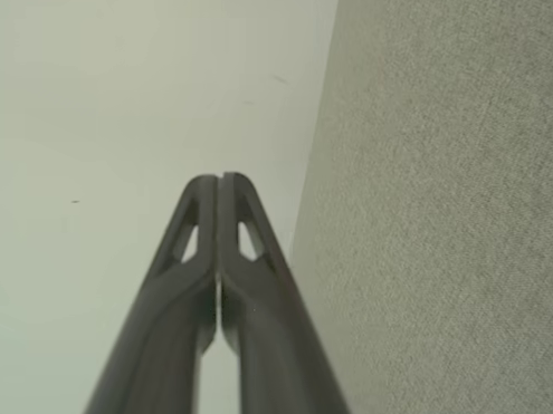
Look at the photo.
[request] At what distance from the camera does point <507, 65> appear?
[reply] 22.1cm
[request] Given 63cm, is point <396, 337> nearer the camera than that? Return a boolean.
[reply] true
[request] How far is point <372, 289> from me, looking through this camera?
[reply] 34.1cm
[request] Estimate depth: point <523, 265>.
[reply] 20.9cm
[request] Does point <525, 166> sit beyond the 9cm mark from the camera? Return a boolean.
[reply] true
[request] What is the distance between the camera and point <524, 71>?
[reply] 21.1cm
